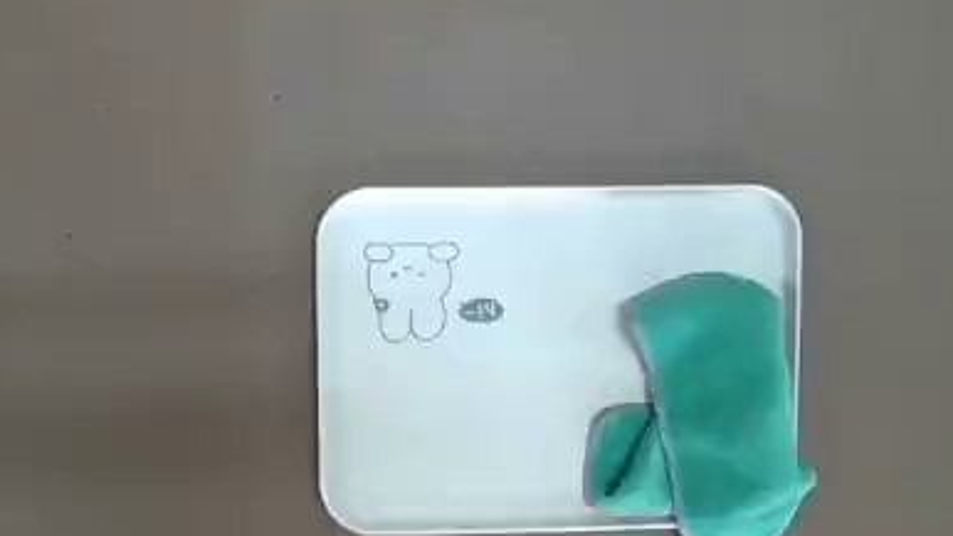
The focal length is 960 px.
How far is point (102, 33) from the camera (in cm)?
58.8
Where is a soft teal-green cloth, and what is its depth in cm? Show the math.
Position in the image: (709, 458)
Edge pixels: (594, 437), (793, 400)
Size in the image = √((793 - 594)² + (437 - 400)²) = 202 px
True size ≈ 12.2 cm
Depth = focal length × true size / size in the image = 960 × 12.2 / 202 = 58.0 cm
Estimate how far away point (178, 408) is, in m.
0.603
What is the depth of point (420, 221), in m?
0.602
